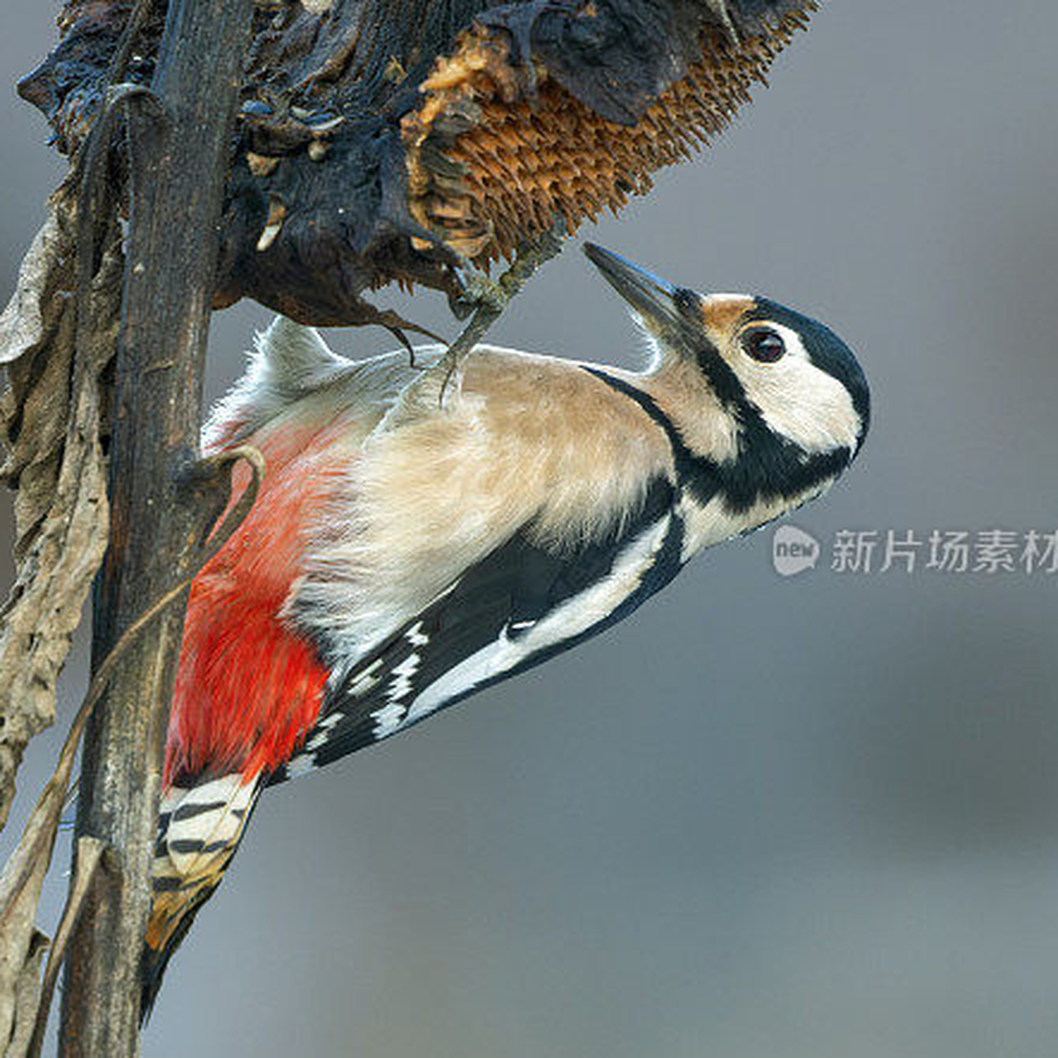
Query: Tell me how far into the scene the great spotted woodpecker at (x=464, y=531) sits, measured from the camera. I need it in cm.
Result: around 53.8 cm
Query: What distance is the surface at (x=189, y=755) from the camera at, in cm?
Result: around 52.7 cm
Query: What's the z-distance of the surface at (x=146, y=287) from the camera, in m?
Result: around 0.474 m
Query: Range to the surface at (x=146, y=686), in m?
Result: around 0.475 m
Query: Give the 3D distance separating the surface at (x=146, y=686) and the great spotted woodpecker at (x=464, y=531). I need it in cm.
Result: around 8.6 cm
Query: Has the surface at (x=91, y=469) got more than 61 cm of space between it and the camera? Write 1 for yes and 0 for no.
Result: 0
